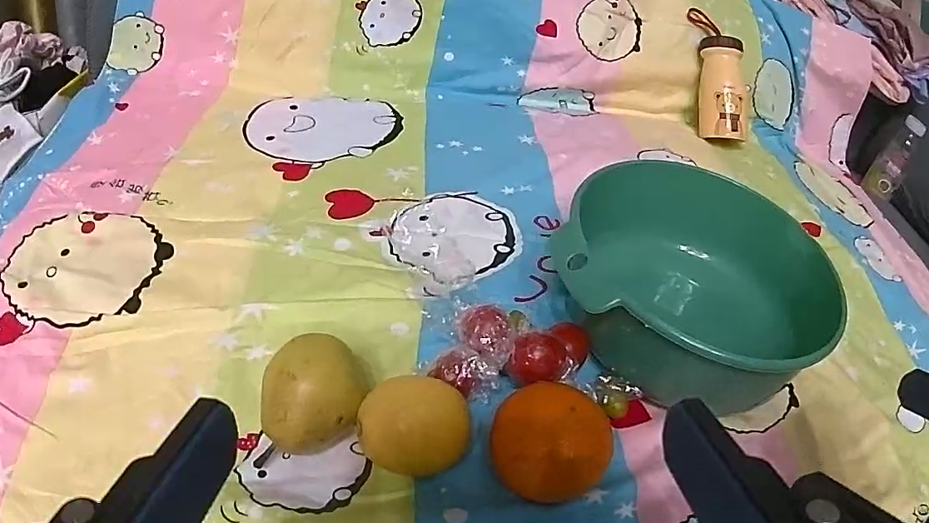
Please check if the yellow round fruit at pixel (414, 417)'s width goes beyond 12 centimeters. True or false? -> False
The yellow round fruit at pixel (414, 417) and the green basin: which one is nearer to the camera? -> The yellow round fruit
